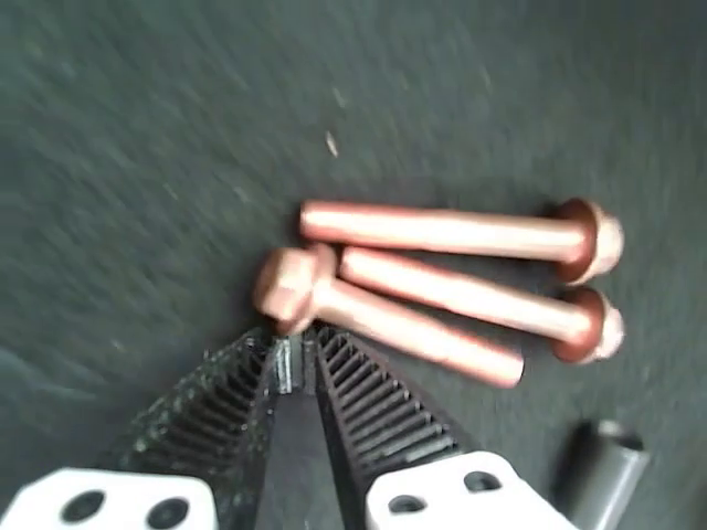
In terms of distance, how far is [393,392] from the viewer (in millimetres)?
102

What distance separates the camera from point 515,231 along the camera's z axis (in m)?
0.14

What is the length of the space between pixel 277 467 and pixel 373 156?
0.10 m

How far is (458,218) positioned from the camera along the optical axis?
13.6 centimetres

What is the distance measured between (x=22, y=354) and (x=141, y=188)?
56 millimetres

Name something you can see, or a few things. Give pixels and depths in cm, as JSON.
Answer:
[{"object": "bolts", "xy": [443, 288], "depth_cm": 13.9}]

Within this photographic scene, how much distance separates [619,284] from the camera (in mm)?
163

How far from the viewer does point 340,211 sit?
0.434 feet

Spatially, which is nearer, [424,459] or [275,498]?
[424,459]

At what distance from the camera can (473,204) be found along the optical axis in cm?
14.8

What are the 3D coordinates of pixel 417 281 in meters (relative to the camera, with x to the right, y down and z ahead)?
(0.020, 0.007, 0.138)

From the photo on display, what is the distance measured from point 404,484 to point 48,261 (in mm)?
106

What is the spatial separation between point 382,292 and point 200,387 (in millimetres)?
61

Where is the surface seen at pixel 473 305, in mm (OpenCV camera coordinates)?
(37, 14, 141)

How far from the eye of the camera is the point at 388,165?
0.459 feet

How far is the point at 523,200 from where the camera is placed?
0.15 m

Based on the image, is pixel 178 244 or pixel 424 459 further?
pixel 178 244

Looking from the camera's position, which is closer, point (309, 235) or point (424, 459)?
point (424, 459)
